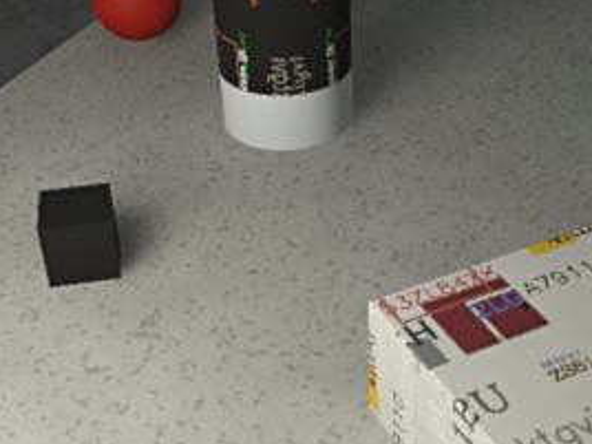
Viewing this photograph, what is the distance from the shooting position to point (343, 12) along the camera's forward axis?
701mm

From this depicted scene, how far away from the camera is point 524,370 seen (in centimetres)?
45.0

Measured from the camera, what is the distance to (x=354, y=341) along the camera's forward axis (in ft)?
1.875

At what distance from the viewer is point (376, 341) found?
0.497m

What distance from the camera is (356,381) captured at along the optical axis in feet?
1.794

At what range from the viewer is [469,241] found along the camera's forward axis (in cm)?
63.8
